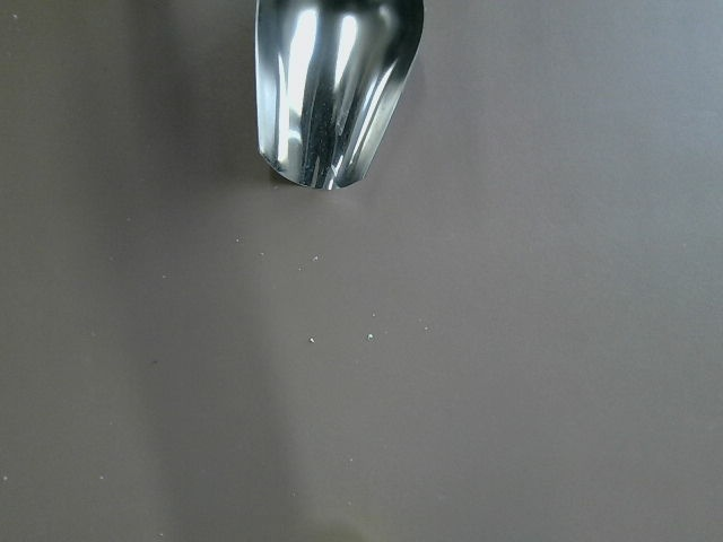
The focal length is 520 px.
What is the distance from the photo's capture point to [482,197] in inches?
13.72

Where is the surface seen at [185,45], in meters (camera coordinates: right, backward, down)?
(-0.114, -0.337, -0.145)

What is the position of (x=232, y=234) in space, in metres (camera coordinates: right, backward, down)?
(-0.087, -0.347, -0.023)

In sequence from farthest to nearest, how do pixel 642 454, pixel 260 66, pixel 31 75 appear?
pixel 642 454, pixel 31 75, pixel 260 66

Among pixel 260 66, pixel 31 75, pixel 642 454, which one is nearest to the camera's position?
pixel 260 66

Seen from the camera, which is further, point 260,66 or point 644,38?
point 644,38

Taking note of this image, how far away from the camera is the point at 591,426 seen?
0.362 m

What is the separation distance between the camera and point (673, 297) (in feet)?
1.171

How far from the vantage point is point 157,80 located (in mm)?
338

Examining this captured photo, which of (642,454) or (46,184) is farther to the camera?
(642,454)

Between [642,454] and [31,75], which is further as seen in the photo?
[642,454]

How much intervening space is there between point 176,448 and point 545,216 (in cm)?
29.5

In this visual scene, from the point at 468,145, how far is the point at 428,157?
27 millimetres

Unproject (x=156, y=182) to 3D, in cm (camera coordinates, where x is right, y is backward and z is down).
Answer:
(-13.5, -34.3, -5.7)

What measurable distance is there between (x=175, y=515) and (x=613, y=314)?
0.331 metres

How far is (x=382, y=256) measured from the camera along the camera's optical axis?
0.350 meters

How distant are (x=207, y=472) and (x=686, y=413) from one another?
334mm

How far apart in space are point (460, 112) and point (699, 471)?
0.990 ft

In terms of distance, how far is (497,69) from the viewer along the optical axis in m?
0.342

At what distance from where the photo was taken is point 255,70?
33.9 centimetres

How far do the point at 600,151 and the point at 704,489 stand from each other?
25.0 centimetres

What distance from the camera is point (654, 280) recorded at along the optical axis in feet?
1.167

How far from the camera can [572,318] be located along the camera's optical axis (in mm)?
356
